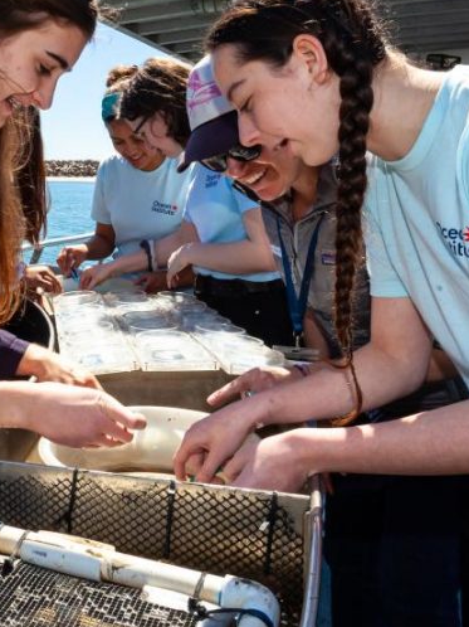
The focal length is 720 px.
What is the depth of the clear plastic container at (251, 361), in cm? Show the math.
Opposite edges: (220, 366), (283, 354)
True span ≈ 19.7 cm
Span in the image = √((283 − 220)² + (366 − 354)²) = 64 px
Distance = focal length × true span ÷ span in the image = 720 × 19.7 ÷ 64 = 221.6 cm
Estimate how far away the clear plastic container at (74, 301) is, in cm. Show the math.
Opposite edges: (51, 305), (102, 298)
True span ≈ 23.6 cm
Span in the image = √((102 − 51)² + (305 − 298)²) = 51 px
Distance = focal length × true span ÷ span in the image = 720 × 23.6 ÷ 51 = 333.2 cm
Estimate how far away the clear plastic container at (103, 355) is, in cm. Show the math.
Opposite edges: (64, 357), (132, 349)
True span ≈ 21.9 cm
Span in the image = √((132 − 64)² + (357 − 349)²) = 68 px
Distance = focal length × true span ÷ span in the image = 720 × 21.9 ÷ 68 = 231.9 cm
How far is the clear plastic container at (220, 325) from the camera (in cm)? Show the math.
Opposite edges: (188, 328), (244, 330)
True span ≈ 21.0 cm
Span in the image = √((244 − 188)² + (330 − 328)²) = 56 px
Distance = focal length × true span ÷ span in the image = 720 × 21.0 ÷ 56 = 270.0 cm
